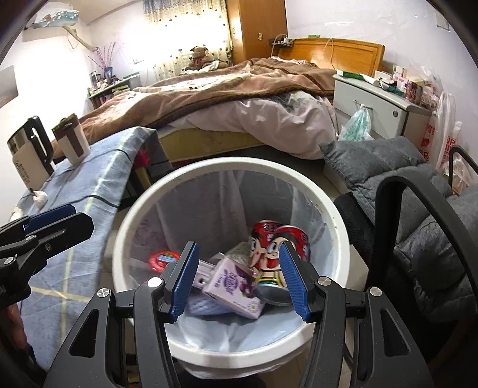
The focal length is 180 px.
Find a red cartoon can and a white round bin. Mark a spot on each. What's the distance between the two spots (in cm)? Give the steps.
Red cartoon can: at (263, 229), depth ≈ 25.9 cm
White round bin: at (251, 190), depth ≈ 26.9 cm
Difference across the image ≈ 5.8 cm
Depth difference = 26.9 - 25.9 = 1.0 cm
Distance = √(difference across the image² + depth difference²) = √(5.8² + 1.0²) = 5.9 cm
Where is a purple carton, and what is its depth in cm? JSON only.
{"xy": [229, 284], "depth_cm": 19.2}
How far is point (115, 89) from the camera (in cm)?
181.8
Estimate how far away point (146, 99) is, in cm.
65.6
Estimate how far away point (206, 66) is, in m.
2.059
